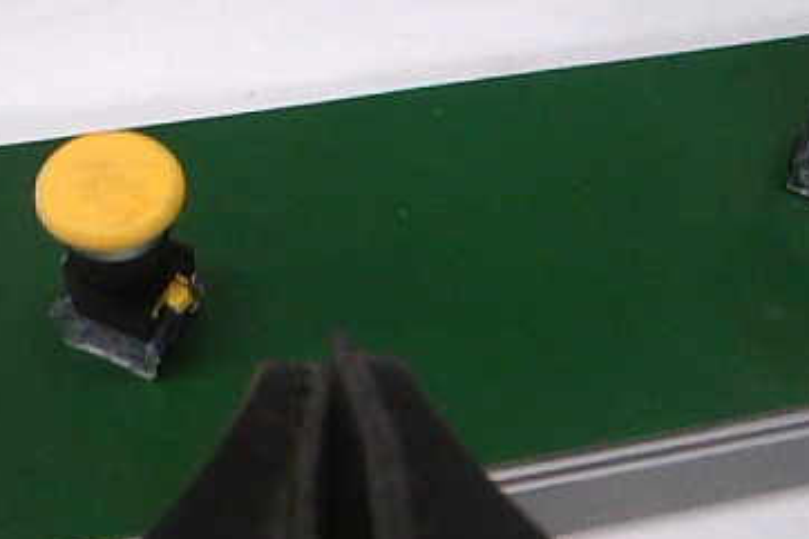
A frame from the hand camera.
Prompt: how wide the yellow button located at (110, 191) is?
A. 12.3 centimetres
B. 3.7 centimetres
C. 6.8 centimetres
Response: B

